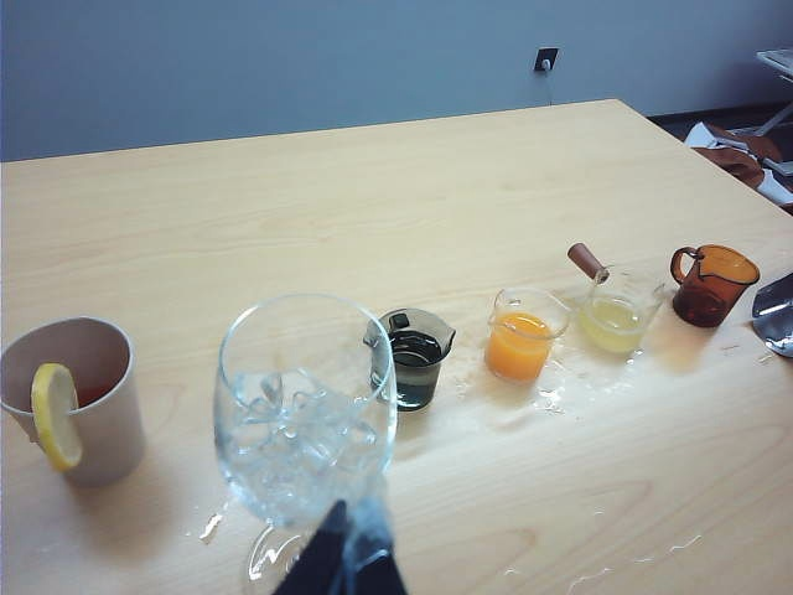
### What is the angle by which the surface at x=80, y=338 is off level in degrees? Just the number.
75

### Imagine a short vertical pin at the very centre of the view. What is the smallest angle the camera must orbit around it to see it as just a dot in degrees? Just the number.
48

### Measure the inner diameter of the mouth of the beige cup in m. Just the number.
0.070

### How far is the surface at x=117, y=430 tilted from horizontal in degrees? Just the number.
83

